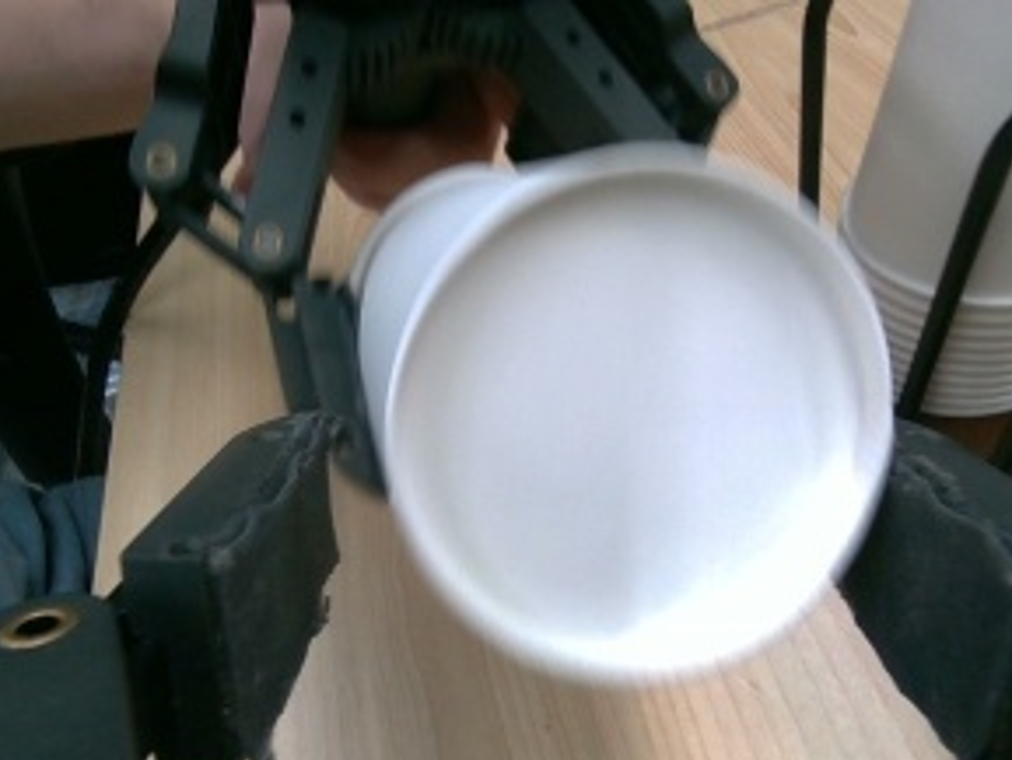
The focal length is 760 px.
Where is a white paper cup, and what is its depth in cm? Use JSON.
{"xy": [625, 362], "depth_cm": 9.4}
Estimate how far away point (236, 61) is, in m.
0.150
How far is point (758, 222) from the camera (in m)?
0.089
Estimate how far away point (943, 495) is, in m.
0.076
